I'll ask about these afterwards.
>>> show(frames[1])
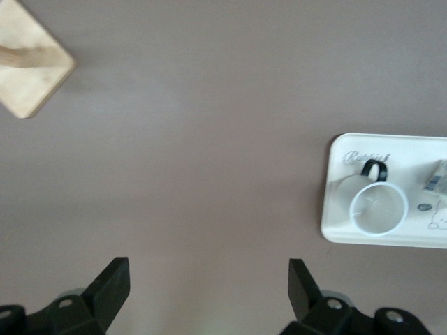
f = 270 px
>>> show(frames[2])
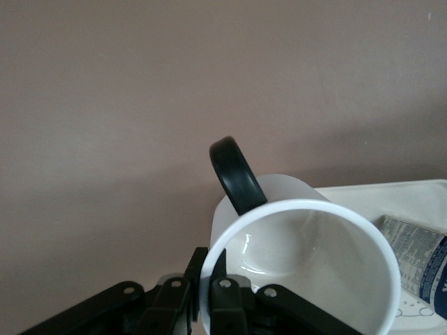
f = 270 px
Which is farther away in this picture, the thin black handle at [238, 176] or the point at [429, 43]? The point at [429, 43]
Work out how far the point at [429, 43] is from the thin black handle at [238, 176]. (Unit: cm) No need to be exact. 34 cm
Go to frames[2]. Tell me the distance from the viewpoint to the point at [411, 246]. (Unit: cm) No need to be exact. 27 cm
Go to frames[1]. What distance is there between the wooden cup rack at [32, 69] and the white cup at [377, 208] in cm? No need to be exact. 72 cm
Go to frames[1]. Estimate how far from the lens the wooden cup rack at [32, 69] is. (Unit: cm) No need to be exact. 50 cm
